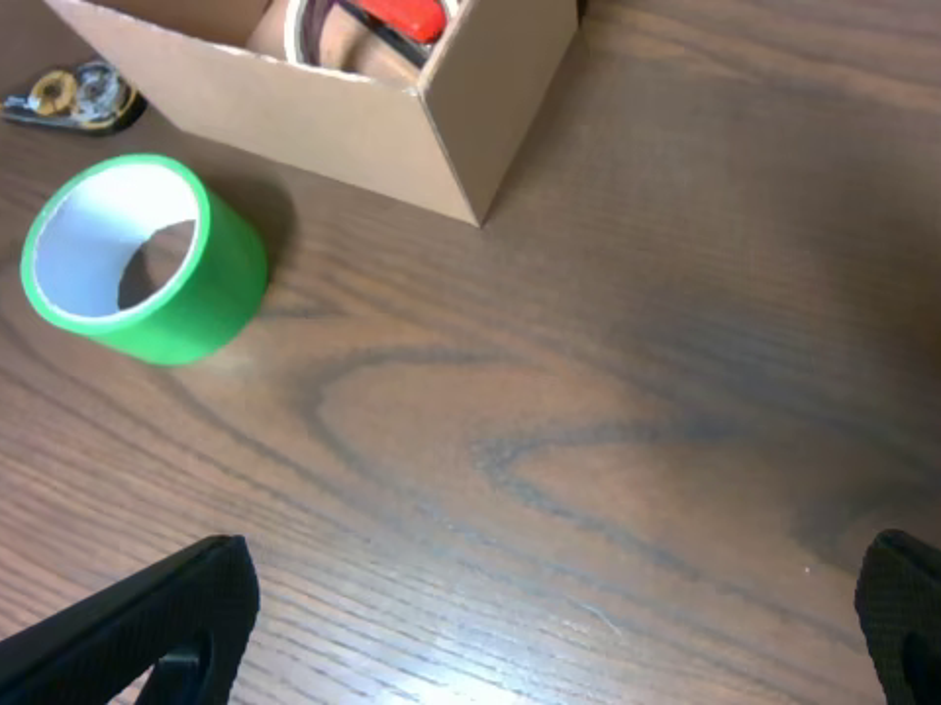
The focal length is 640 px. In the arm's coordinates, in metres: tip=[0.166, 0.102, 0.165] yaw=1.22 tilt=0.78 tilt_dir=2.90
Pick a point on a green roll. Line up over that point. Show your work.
Green roll: at (138, 194)
Spot straight below the gripper: (601, 579)
Offset right in the picture ≈ -0.221 m
Offset up in the picture ≈ 0.175 m
Picture right, in the arm's axes = (cos(yaw), sin(yaw)) = (cos(1.22), sin(1.22)) = (0.344, 0.939)
Picture up, in the arm's axes = (-sin(yaw), cos(yaw)) = (-0.939, 0.344)
Move = offset right · picture right + offset up · picture up = -0.221 · (0.344, 0.939) + 0.175 · (-0.939, 0.344) = (-0.240, -0.147) m
Target = tip + move = (0.166, 0.102) + (-0.240, -0.147) = (-0.074, -0.045) m
Distance to move = √((-0.240)² + (-0.147)²) = 0.281 m
Lined up already (within 0.02 m)? 0.281 ≥ 0.02, so no
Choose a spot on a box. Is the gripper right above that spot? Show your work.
Box: at (416, 140)
Spot straight below the gripper: (601, 579)
Offset right in the picture ≈ -0.067 m
Offset up in the picture ≈ 0.166 m
Picture right, in the arm's axes = (cos(yaw), sin(yaw)) = (cos(1.22), sin(1.22)) = (0.344, 0.939)
Picture up, in the arm's axes = (-sin(yaw), cos(yaw)) = (-0.939, 0.344)
Move = offset right · picture right + offset up · picture up = -0.067 · (0.344, 0.939) + 0.166 · (-0.939, 0.344) = (-0.179, -0.006) m
Target = tip + move = (0.166, 0.102) + (-0.179, -0.006) = (-0.013, 0.096) m
Distance to move = √((-0.179)² + (-0.006)²) = 0.179 m
Lined up (within 0.02 m)? 0.179 ≥ 0.02, so no
